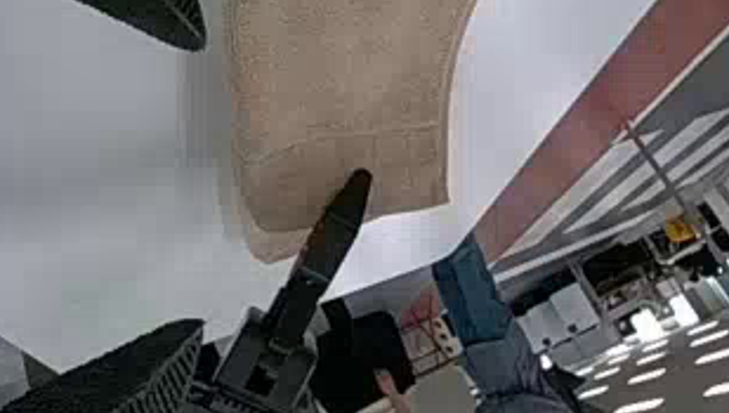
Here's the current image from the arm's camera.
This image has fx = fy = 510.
The distance from the camera to the spot at pixel <180, 213> comes out to 46 cm.
Of the spot at pixel <645, 90> and the spot at pixel <312, 239>, the more distant from the viewpoint is the spot at pixel <645, 90>.
In camera coordinates, the spot at pixel <406, 303> has a depth of 574 cm.
From where the picture was taken, the spot at pixel <454, 194> is about 67 cm away.
